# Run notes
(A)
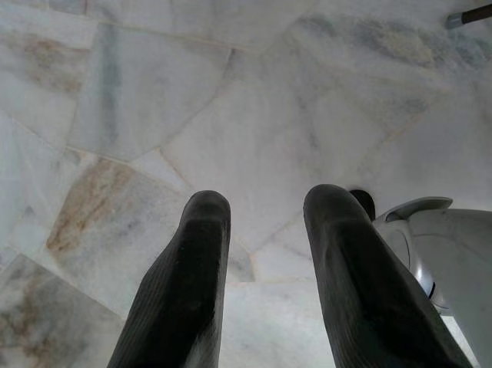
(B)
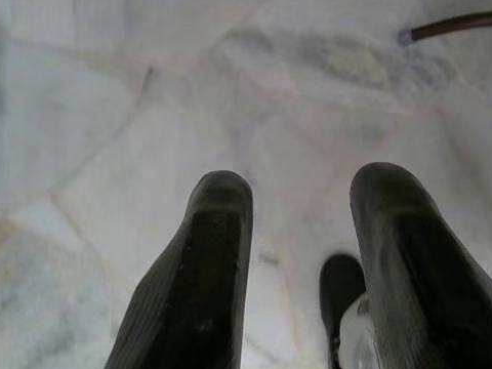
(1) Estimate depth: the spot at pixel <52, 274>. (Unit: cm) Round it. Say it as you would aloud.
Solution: Seventy-four centimetres.
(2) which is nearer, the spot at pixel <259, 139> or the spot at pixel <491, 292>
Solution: The spot at pixel <491, 292>.
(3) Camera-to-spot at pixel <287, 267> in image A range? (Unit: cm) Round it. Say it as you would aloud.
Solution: Sixty-seven centimetres.
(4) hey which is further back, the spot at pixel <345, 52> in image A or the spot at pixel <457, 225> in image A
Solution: The spot at pixel <345, 52> in image A.
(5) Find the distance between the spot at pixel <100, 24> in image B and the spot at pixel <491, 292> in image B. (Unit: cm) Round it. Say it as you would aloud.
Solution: Eighty-six centimetres.
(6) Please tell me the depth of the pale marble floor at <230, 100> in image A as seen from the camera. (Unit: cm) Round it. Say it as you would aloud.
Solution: Seventy centimetres.
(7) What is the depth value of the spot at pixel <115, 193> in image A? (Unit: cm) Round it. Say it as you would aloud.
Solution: Seventy-five centimetres.
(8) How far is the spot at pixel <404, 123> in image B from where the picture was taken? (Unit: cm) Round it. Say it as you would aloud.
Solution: Sixty-seven centimetres.
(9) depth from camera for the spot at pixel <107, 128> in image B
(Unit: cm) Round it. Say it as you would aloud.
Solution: Seventy-six centimetres.
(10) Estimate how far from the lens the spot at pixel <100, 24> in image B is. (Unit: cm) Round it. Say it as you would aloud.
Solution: Eighty centimetres.
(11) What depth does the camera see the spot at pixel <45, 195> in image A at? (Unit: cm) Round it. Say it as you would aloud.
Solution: Seventy-nine centimetres.
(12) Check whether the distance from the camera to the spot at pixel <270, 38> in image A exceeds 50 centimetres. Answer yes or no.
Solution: Yes.
